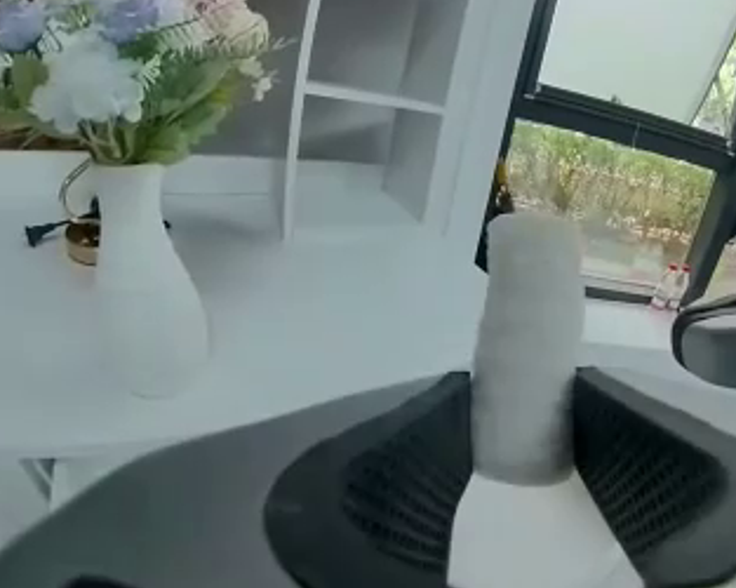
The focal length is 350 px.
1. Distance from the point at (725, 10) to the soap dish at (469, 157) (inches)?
No soap dish in view, so I can't say.
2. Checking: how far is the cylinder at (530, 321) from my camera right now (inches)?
Estimated at 3.9 in.
